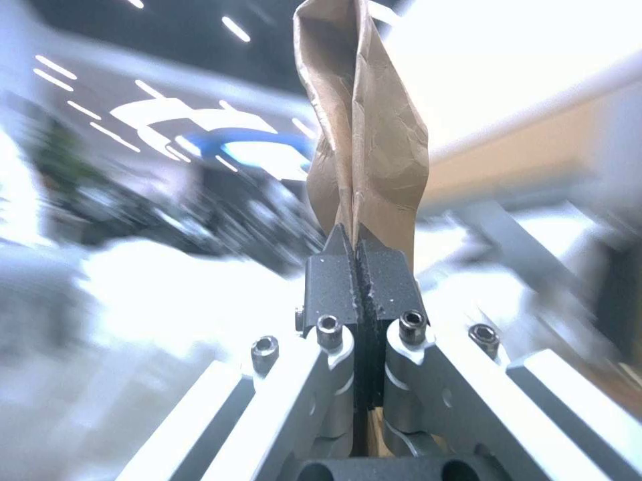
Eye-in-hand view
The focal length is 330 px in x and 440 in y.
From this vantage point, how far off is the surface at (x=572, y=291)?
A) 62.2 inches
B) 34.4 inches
B
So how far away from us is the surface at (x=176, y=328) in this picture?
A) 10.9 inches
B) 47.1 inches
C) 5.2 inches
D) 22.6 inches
D
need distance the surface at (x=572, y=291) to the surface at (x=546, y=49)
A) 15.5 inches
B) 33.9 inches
B
